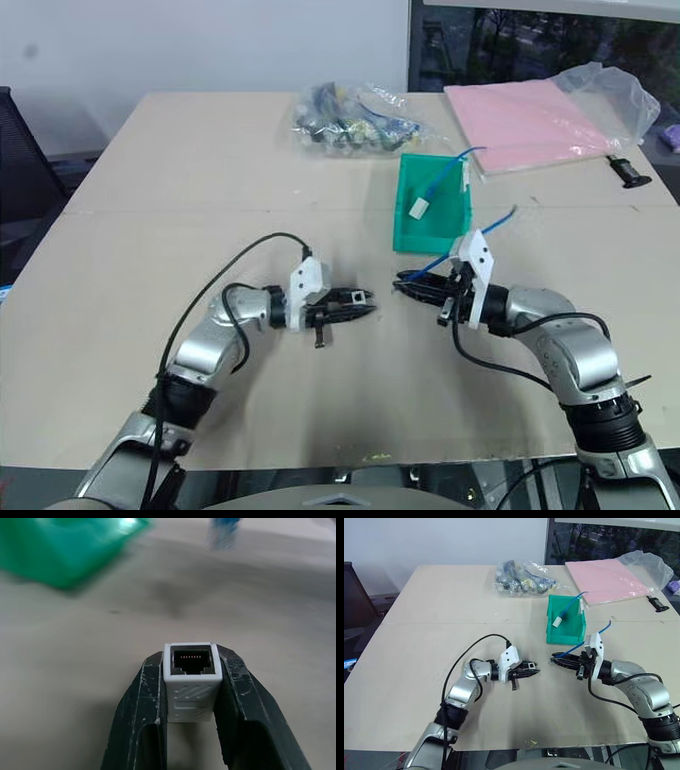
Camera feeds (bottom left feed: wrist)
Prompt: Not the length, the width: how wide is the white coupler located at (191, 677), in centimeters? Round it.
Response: 2 centimeters.

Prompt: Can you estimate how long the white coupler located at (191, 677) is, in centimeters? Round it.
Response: 3 centimeters.

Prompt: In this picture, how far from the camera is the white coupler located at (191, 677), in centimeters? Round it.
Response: 7 centimeters.

